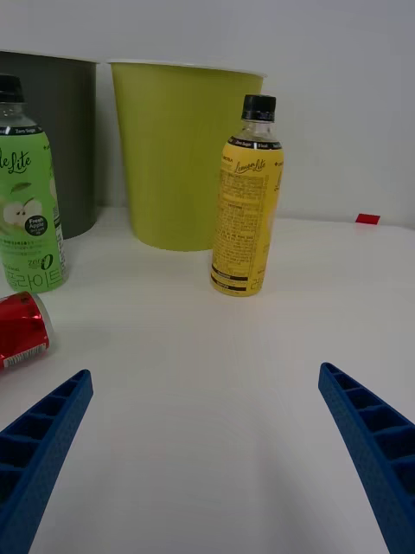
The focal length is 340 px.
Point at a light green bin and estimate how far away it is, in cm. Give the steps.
Location: (177, 151)
Edges: (172, 250), (187, 67)
Span in pixels = sqrt((187 - 172)^2 + (250 - 67)^2) = 184 px
True span ≈ 22.4 cm
Distance from the camera = focal length * true span / span in pixels = 340 * 22.4 / 184 = 41.4 cm
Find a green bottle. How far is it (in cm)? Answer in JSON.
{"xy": [27, 216], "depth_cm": 32.5}
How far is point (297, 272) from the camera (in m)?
0.46
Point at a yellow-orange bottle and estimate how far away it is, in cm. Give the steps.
Location: (245, 198)
Edges: (239, 296), (259, 95)
Span in pixels = sqrt((259 - 239)^2 + (296 - 95)^2) = 202 px
True span ≈ 20.3 cm
Distance from the camera = focal length * true span / span in pixels = 340 * 20.3 / 202 = 34.2 cm
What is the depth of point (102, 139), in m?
0.56
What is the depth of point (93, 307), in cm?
35.4
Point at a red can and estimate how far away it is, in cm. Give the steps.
Location: (20, 330)
Edges: (26, 292), (26, 357)
Span in pixels = 357 - 292 = 65 px
True span ≈ 5.2 cm
Distance from the camera = focal length * true span / span in pixels = 340 * 5.2 / 65 = 27.2 cm
